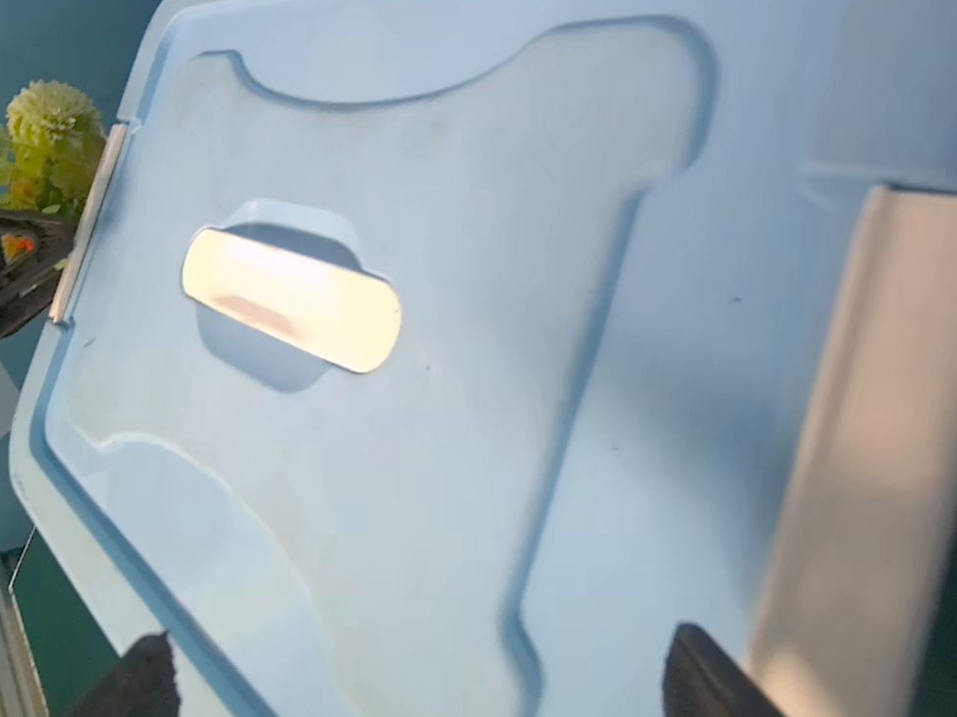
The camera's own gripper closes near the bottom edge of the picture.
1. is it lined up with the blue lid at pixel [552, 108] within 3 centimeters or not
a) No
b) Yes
a
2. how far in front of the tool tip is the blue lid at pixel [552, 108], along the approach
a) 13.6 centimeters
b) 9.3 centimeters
b
